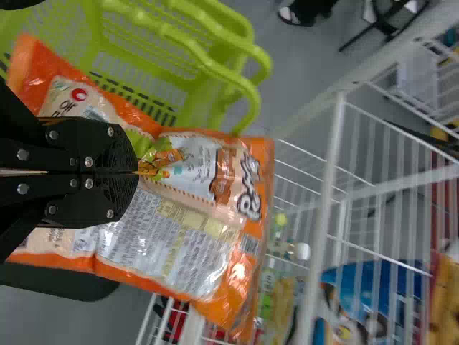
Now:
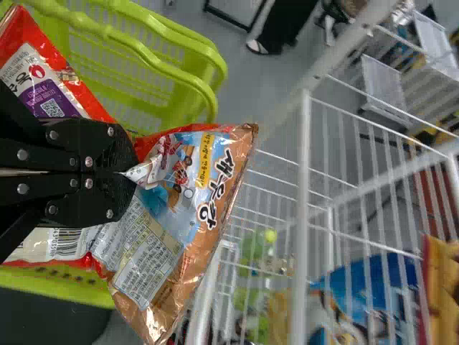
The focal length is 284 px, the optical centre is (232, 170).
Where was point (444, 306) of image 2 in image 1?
[443, 324]
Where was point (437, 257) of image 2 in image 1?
[447, 278]
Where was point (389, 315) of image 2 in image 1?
[389, 319]
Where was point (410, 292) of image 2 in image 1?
[413, 302]
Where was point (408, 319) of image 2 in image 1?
[406, 326]
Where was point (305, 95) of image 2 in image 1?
[340, 98]
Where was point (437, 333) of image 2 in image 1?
out of view
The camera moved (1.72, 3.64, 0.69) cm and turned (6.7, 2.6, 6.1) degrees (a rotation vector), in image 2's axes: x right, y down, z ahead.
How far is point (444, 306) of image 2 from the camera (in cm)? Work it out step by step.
Same point in image 1: (443, 324)
Lens distortion: small
Corrected for the turn = (443, 324) rotated by (-6.7, -2.6, -6.1) degrees = (454, 339)
Parallax in y = 339 − 306 = 33 px
Pixels from centre = 339 − 170 = 169 px
Depth = (focal length × move down − pixels from centre × move ahead) ÷ parallax = (284 × 3.64 − 169 × 0.69) ÷ 33 = (1033.76 − 116.61) ÷ 33 = 917.15 ÷ 33 = 27.8 cm
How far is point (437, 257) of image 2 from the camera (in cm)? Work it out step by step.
Same point in image 1: (447, 278)
Lens distortion: small
Corrected for the turn = (447, 278) rotated by (-6.7, -2.6, -6.1) degrees = (449, 290)
Parallax in y = 290 − 257 = 33 px
Pixels from centre = 290 − 170 = 120 px
Depth = (focal length × move down − pixels from centre × move ahead) ÷ parallax = (284 × 3.64 − 120 × 0.69) ÷ 33 = (1033.76 − 82.8) ÷ 33 = 950.96 ÷ 33 = 28.8 cm
